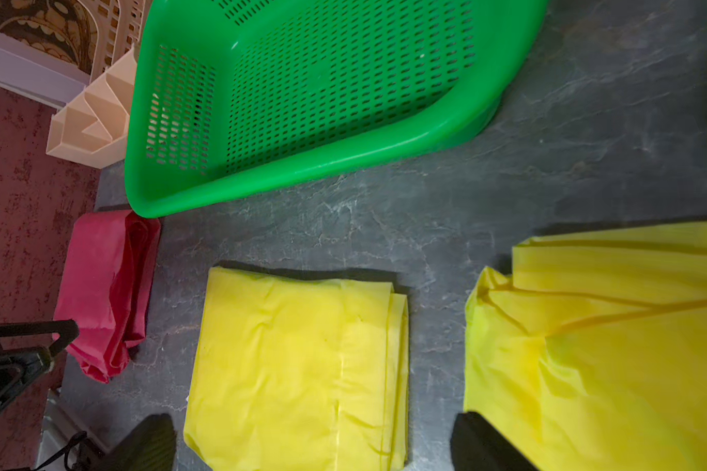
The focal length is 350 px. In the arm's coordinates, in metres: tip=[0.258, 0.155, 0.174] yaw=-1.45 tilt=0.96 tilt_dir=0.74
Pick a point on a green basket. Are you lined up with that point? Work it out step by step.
Green basket: at (335, 52)
Going straight down, the gripper lands at: (471, 387)
Error right in the image ≈ -0.091 m
Error up in the image ≈ 0.271 m
Image right, in the arm's axes = (cos(yaw), sin(yaw)) = (cos(-1.45), sin(-1.45)) = (0.121, -0.993)
Image up, in the arm's axes = (-sin(yaw), cos(yaw)) = (0.993, 0.121)
Move = error right × image right + error up × image up = -0.091 × (0.121, -0.993) + 0.271 × (0.993, 0.121) = (0.258, 0.123) m
Target = tip + move = (0.258, 0.155) + (0.258, 0.123) = (0.516, 0.278) m
Length of the move = √(0.258² + 0.123²) = 0.286 m
Lined up (within 0.02 m)? 0.286 ≥ 0.02, so no
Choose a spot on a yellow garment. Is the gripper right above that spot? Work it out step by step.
Yellow garment: at (297, 392)
Going straight down, the gripper lands at: (471, 387)
Error right in the image ≈ -0.141 m
Error up in the image ≈ -0.014 m
Image right, in the arm's axes = (cos(yaw), sin(yaw)) = (cos(-1.45), sin(-1.45)) = (0.121, -0.993)
Image up, in the arm's axes = (-sin(yaw), cos(yaw)) = (0.993, 0.121)
Move = error right × image right + error up × image up = -0.141 × (0.121, -0.993) + (-0.014) × (0.993, 0.121) = (-0.031, 0.138) m
Target = tip + move = (0.258, 0.155) + (-0.031, 0.138) = (0.227, 0.293) m
Length of the move = √((-0.031)² + 0.138²) = 0.141 m
Lined up (within 0.02 m)? 0.141 ≥ 0.02, so no
